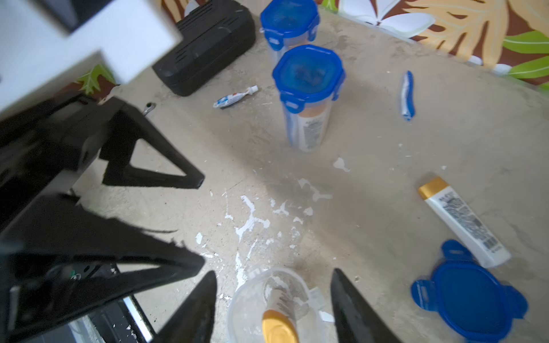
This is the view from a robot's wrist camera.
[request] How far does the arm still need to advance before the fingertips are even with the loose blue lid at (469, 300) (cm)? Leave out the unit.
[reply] 9.2
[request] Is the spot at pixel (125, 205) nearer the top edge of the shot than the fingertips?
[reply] yes
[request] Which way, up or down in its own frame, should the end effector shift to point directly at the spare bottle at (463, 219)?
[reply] down
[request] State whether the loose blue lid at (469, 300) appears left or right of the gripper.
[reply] right
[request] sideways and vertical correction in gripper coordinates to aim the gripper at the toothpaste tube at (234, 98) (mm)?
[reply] 86 left / 33 up
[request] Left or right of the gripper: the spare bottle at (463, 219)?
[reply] right
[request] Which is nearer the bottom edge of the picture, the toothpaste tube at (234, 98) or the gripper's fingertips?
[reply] the gripper's fingertips
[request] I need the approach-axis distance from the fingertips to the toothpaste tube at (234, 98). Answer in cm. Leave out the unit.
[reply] 37.1
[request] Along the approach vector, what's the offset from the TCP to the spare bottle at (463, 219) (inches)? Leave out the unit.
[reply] 5.9
